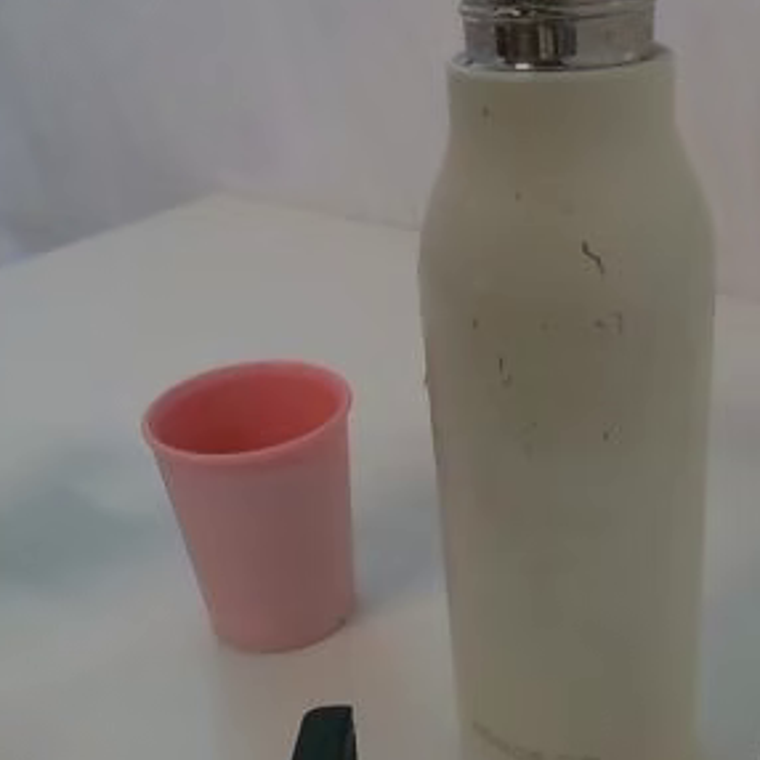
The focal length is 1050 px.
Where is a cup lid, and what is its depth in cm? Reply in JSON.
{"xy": [256, 500], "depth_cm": 32.4}
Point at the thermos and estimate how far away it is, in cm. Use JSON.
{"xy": [567, 514], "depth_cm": 23.2}
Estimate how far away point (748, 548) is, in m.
0.401
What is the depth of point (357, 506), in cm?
44.0
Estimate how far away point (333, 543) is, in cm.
35.3
